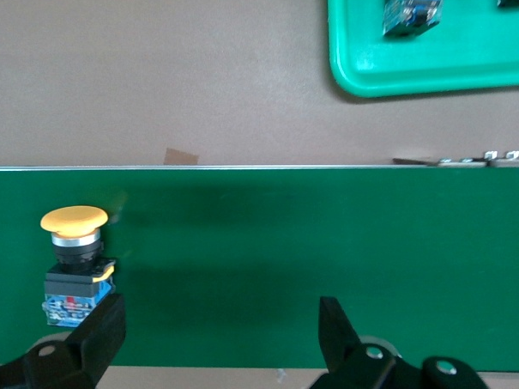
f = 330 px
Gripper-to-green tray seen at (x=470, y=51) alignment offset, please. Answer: right 0.200 m; up 0.157 m
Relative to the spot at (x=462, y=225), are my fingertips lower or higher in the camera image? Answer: lower
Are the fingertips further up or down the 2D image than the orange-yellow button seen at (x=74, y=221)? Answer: down
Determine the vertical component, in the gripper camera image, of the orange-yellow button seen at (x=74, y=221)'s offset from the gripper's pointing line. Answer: up 0.031 m
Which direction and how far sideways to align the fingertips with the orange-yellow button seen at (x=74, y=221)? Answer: left 0.098 m
